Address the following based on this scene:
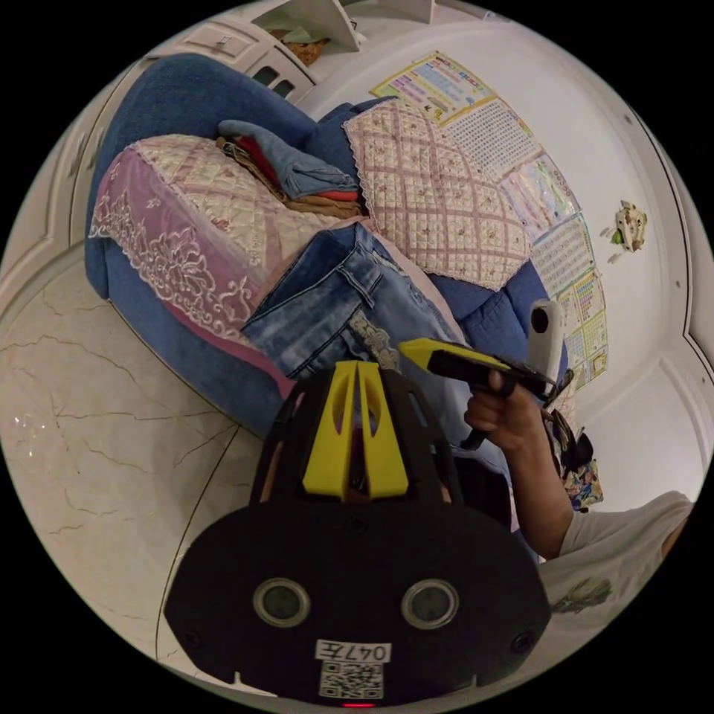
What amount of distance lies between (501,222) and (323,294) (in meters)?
0.897

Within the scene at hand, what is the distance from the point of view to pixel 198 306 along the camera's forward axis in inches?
8.40

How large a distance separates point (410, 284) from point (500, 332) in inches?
23.72

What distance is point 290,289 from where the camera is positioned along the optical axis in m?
0.212

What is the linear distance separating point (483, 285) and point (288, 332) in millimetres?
869

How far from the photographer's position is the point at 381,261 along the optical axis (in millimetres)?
484

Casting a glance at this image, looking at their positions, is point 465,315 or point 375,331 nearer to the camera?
point 375,331

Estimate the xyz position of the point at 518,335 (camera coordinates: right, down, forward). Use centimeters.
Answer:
(79.0, -14.1, 88.4)

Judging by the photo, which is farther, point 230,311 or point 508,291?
point 508,291

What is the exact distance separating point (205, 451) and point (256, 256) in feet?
1.886

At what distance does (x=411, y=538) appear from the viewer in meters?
0.043

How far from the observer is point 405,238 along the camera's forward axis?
0.678 meters

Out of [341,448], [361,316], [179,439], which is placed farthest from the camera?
[179,439]

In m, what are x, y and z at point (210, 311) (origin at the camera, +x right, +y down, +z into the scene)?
(-0.188, -0.064, 0.216)

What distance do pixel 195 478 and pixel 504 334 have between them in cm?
131.6

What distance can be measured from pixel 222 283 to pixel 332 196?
1.448 feet

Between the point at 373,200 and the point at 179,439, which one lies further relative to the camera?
the point at 373,200

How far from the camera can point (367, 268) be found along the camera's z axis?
0.288m

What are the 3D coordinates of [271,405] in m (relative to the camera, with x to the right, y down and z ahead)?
(-0.188, 0.089, 0.411)

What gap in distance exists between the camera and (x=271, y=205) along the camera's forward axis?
0.269 metres

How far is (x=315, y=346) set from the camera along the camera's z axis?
202mm

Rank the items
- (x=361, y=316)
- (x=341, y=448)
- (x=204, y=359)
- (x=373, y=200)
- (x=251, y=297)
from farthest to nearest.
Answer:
(x=373, y=200), (x=204, y=359), (x=361, y=316), (x=251, y=297), (x=341, y=448)

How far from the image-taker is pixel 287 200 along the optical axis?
0.315 meters
